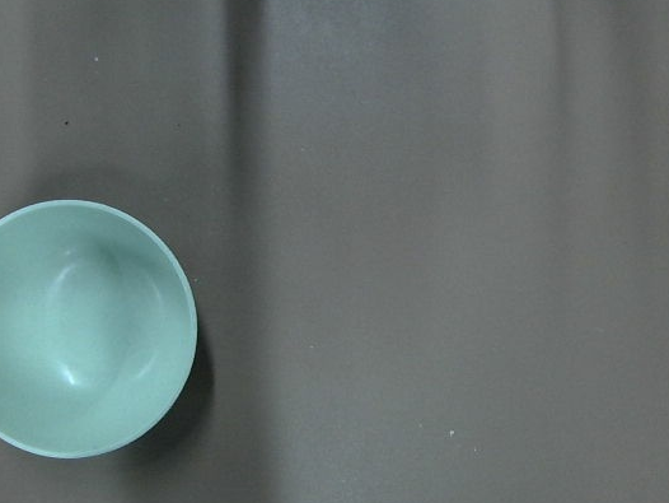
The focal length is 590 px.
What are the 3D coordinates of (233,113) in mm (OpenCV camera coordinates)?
(-62, -85, 364)

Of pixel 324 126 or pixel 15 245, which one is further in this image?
pixel 324 126

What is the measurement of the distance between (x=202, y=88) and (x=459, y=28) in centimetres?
16.2

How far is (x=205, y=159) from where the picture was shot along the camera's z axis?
0.36 metres

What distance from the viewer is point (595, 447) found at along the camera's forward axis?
363mm

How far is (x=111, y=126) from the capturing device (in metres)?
0.36

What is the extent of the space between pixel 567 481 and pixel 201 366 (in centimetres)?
23.7

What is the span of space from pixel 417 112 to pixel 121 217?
0.609 feet

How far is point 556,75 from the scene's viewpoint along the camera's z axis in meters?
0.37

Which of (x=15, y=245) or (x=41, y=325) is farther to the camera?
(x=41, y=325)

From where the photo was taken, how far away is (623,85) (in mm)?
366

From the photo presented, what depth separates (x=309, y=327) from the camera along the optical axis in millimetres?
362

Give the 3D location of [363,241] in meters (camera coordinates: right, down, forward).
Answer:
(0.018, -0.006, 0.363)

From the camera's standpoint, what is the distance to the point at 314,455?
0.36m

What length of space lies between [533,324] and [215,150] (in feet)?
0.73

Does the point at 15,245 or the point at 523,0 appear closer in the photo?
the point at 15,245

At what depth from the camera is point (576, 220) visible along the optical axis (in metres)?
0.36

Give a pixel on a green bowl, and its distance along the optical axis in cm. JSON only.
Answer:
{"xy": [69, 327], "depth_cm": 35.8}
